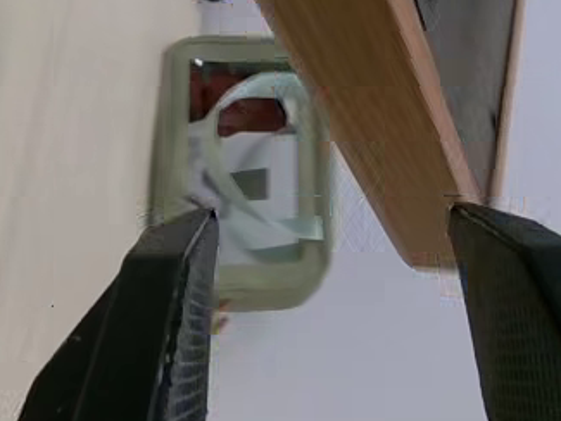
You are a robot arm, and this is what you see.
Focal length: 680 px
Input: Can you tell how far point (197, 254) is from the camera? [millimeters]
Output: 84 millimeters
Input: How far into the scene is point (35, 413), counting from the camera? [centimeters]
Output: 6.5 centimeters
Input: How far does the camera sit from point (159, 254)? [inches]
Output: 3.2 inches
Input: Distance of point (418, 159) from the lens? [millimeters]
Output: 124 millimeters
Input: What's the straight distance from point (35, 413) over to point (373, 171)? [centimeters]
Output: 7.9 centimeters
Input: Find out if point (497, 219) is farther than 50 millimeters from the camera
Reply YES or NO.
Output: YES
